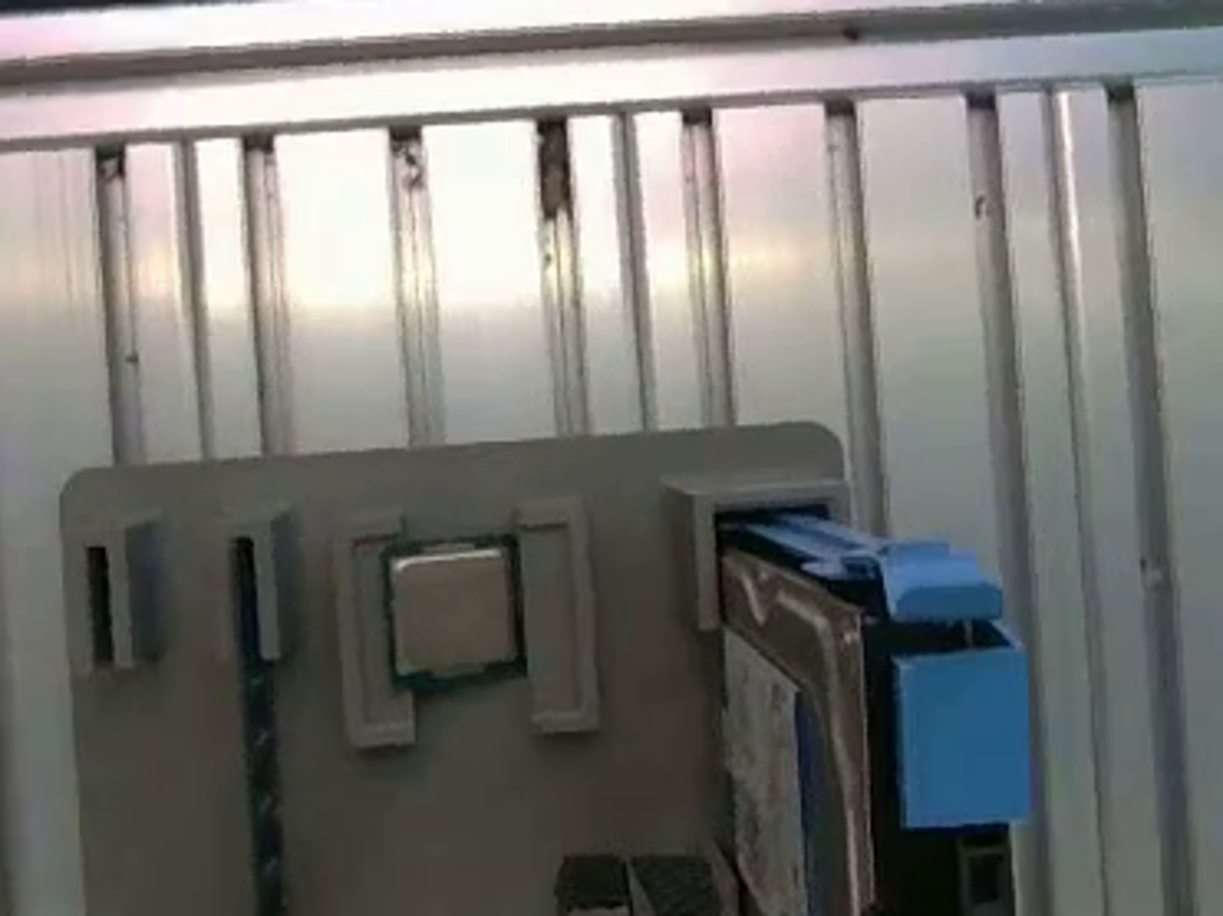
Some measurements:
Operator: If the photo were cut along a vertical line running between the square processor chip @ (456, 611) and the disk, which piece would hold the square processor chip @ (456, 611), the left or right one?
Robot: Left
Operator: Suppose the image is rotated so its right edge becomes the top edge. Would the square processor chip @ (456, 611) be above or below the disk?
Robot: Below
